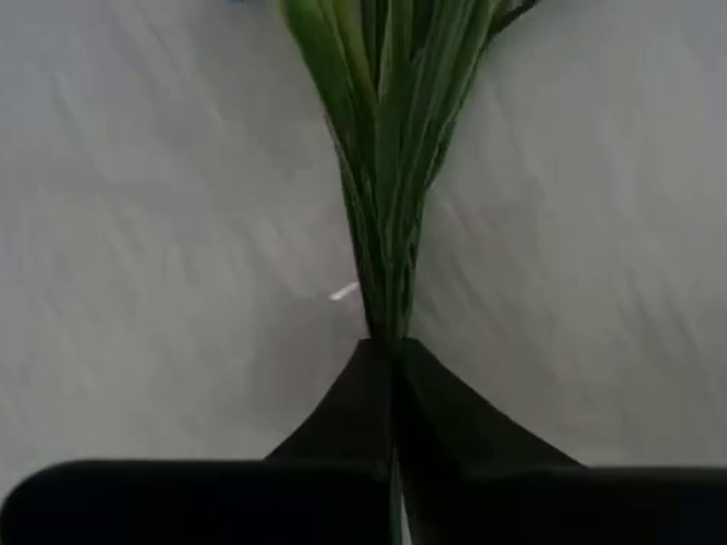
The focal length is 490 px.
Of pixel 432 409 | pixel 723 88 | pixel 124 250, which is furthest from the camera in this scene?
pixel 124 250

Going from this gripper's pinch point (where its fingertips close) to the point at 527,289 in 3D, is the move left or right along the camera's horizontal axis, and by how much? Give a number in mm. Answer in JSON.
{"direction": "right", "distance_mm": 30}

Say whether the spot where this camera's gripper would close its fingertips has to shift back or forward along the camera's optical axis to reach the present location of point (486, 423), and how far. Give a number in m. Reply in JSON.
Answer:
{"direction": "back", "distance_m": 0.041}

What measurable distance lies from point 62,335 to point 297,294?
0.228 feet

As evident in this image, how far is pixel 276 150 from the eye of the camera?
0.395 ft

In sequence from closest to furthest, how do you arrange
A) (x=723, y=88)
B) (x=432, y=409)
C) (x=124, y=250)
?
1. (x=432, y=409)
2. (x=723, y=88)
3. (x=124, y=250)

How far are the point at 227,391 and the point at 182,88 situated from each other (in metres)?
0.08

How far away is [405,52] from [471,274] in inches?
1.98

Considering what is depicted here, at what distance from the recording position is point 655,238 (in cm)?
10.5

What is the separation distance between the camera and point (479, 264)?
112 mm

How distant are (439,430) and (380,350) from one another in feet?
0.11

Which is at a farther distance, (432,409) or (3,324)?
(3,324)

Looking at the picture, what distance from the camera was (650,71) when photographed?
0.344 ft

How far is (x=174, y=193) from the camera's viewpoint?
0.13 meters

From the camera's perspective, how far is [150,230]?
127mm

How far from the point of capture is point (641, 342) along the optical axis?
0.11 meters

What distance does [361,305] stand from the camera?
0.12 metres

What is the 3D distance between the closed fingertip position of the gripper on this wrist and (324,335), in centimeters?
1.9

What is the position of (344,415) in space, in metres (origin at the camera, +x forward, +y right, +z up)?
(0.070, -0.003, -0.020)

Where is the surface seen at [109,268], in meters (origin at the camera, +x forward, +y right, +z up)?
(0.130, -0.068, 0.001)

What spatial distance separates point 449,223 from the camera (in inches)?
4.45

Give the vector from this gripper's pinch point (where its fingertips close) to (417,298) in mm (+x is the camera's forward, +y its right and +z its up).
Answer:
(5, 6, 13)

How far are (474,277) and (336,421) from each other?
5.6 centimetres

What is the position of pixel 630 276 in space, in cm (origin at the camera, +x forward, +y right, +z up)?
(10.6, 5.7, -0.1)

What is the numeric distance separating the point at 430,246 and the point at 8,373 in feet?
0.41
